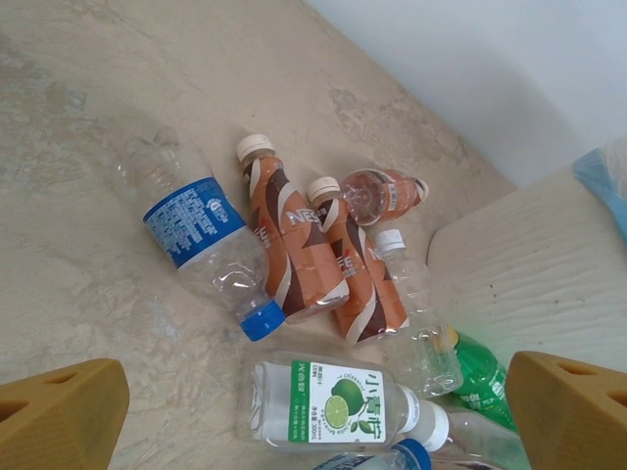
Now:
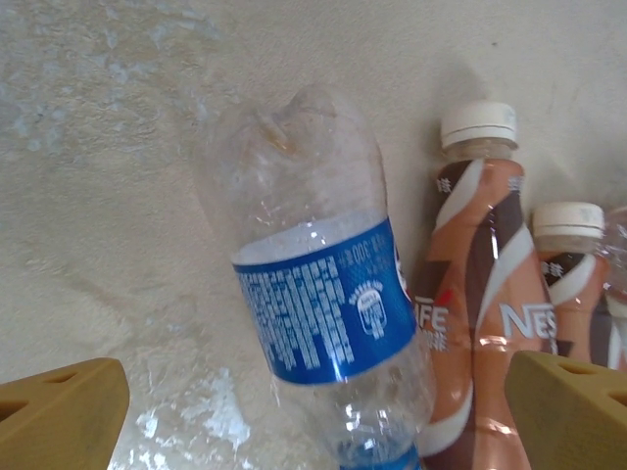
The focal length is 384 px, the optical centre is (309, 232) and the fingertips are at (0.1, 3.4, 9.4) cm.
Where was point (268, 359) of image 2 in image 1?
[177, 254]
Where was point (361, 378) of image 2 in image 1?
[224, 240]
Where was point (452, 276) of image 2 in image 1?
[262, 211]
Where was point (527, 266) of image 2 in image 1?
[294, 196]
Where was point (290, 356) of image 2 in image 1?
[187, 241]
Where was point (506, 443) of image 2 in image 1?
[311, 272]
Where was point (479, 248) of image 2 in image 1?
[269, 194]
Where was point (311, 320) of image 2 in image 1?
[191, 218]
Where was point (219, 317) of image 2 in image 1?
[142, 265]
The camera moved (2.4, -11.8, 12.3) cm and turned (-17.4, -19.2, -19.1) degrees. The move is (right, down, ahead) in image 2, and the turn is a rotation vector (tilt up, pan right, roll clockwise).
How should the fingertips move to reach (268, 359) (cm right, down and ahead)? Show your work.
Match in image 1: (177, 254)
Lens distortion: small
Corrected for the turn = (177, 254) rotated by (17.4, 19.2, 19.1) degrees = (326, 115)
Parallax in y = 115 - 359 = -244 px
Pixels from centre = 115 - 232 = -117 px
Depth = (focal length * move down - pixels from centre * move ahead) / parallax = (384 * (-11.8) - (-117) * 12.3) / (-244) = (-4531.2 - (-1439.1)) / (-244) = -3092.1 / (-244) = 12.7 cm
Right of the camera = (x - centre x) * depth / focal length = (268 - 309) * 12.7 / 384 = -1.4 cm
Down from the camera = (y - centre y) * depth / focal length = (359 - 232) * 12.7 / 384 = 4.2 cm
Offset = (right, down, depth) - fingertips = (-1.4, 4.2, 12.7) - (0.1, 3.4, 9.4) = (-1.5, 0.8, 3.3) cm
Would the fingertips close on that exact spot? no
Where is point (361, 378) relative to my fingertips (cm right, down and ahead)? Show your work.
Match in image 1: (224, 240)
Lens distortion: small
Corrected for the turn = (224, 240) rotated by (17.4, 19.2, 19.1) degrees = (374, 115)
Parallax in y = 115 - 378 = -263 px
Pixels from centre = 115 - 232 = -117 px
Depth = (focal length * move down - pixels from centre * move ahead) / parallax = (384 * (-11.8) - (-117) * 12.3) / (-263) = (-4531.2 - (-1439.1)) / (-263) = -3092.1 / (-263) = 11.8 cm
Right of the camera = (x - centre x) * depth / focal length = (361 - 309) * 11.8 / 384 = 1.6 cm
Down from the camera = (y - centre y) * depth / focal length = (378 - 232) * 11.8 / 384 = 4.5 cm
Offset = (right, down, depth) - fingertips = (1.6, 4.5, 11.8) - (0.1, 3.4, 9.4) = (1.5, 1.1, 2.4) cm
Would the fingertips close on that exact spot? no
